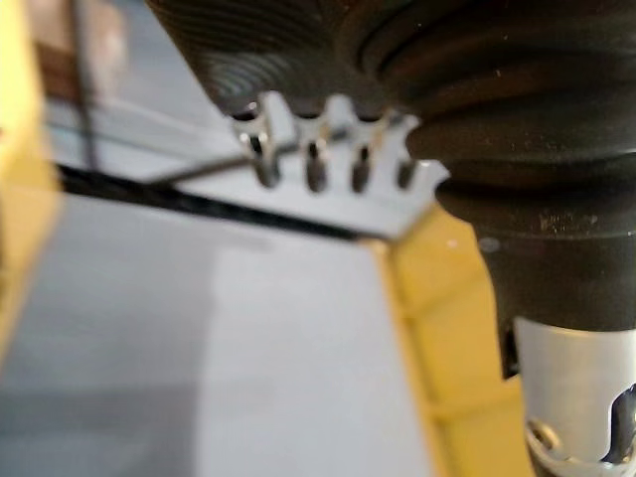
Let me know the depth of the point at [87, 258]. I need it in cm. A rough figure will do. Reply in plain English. The point at [87, 258] has a depth from the camera of 67 centimetres.
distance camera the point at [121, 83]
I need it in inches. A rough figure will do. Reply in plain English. Measured from the camera, the point at [121, 83] is 41 inches away.
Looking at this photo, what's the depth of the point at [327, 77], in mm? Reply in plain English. The point at [327, 77] lies at roughly 90 millimetres from the camera.
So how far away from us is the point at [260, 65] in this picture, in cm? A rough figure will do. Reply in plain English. In camera coordinates, the point at [260, 65] has a depth of 9 centimetres.
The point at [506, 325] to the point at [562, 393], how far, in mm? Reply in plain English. The point at [562, 393] lies at a distance from the point at [506, 325] of about 17 millimetres.
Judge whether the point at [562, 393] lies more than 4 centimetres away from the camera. Yes.
